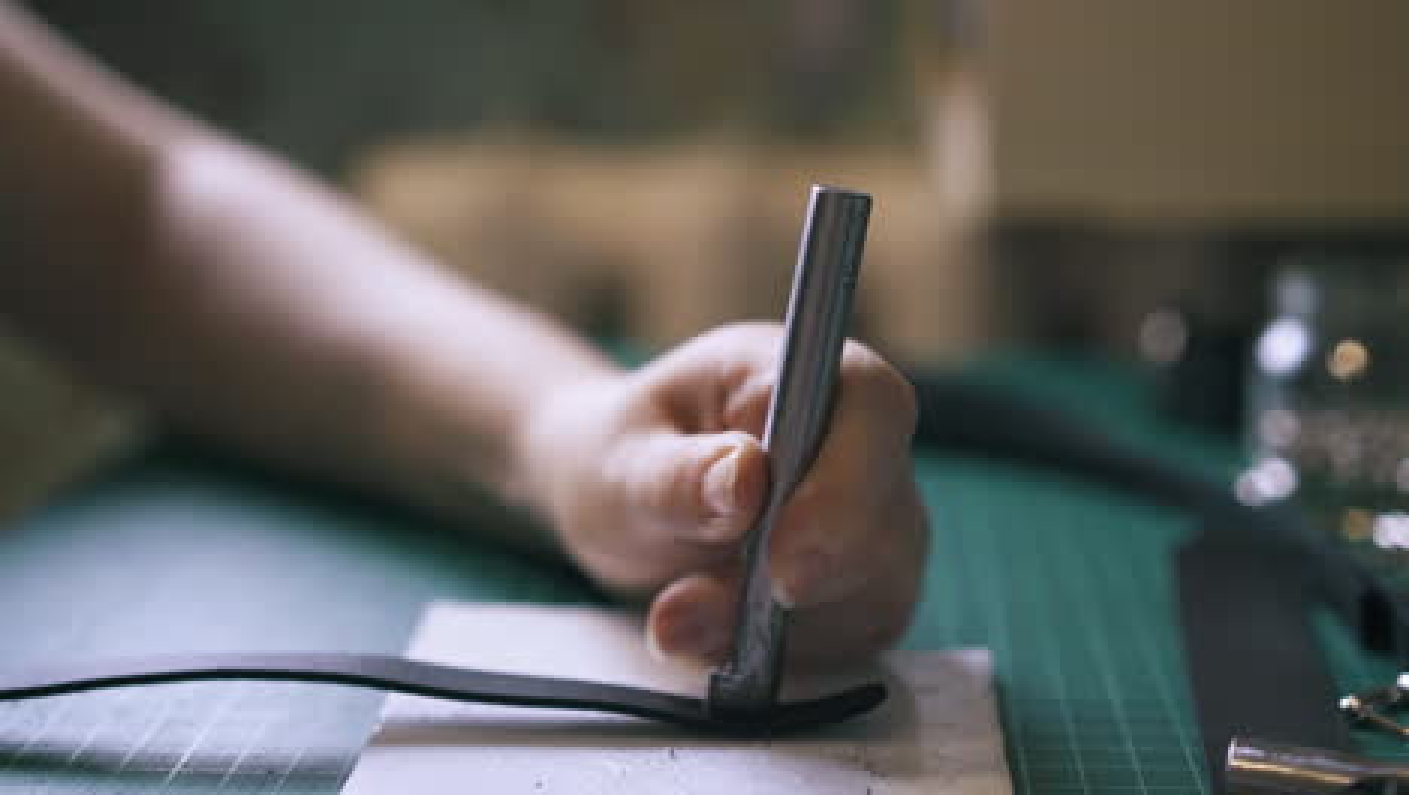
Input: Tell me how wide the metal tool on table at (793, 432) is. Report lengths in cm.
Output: 1.1 cm
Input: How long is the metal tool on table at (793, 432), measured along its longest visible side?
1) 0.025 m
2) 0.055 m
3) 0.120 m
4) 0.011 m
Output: 3
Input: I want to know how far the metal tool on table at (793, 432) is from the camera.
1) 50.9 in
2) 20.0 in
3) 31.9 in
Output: 2
